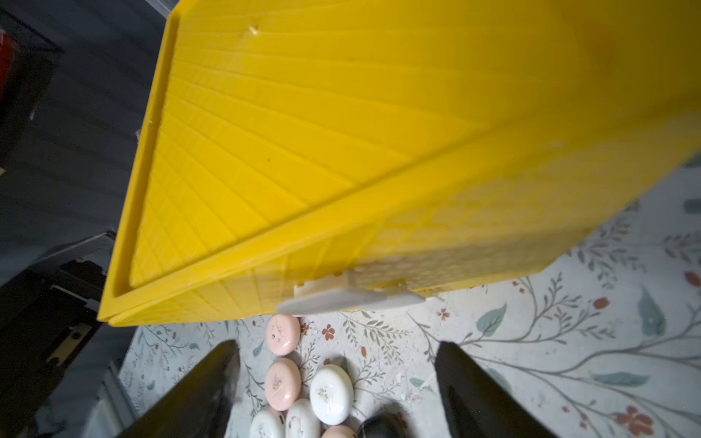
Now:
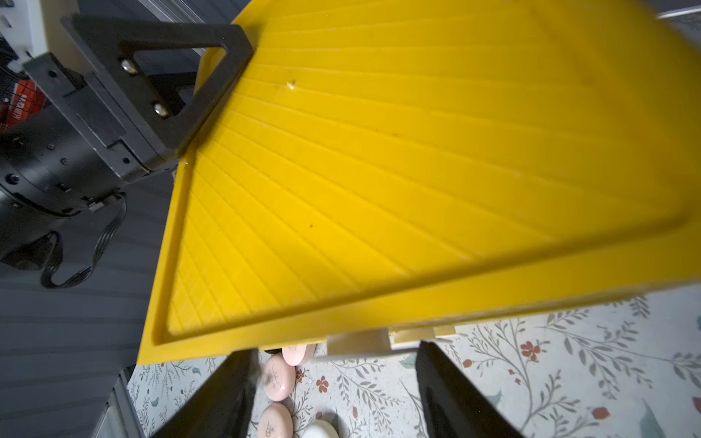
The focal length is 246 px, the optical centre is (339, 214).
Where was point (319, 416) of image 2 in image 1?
[327, 362]
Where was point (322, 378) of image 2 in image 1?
[328, 326]
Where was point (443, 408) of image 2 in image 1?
on the gripper
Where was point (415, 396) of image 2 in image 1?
[423, 325]
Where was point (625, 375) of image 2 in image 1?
[622, 265]
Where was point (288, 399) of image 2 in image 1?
[294, 352]
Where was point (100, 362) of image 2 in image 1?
[87, 354]
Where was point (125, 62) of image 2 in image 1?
moved
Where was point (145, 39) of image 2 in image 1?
moved
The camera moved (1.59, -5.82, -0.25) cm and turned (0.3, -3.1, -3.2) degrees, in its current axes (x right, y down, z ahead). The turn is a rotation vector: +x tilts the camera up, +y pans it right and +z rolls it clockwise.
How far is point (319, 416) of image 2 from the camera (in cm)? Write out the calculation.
Match in image 1: (327, 362)
Lens distortion: small, but non-square pixels can throw off triangulation
Estimated depth ≈ 28.7 cm
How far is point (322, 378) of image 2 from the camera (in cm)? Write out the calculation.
Match in image 1: (328, 326)
Lens distortion: small, but non-square pixels can throw off triangulation
Estimated depth ≈ 29.8 cm
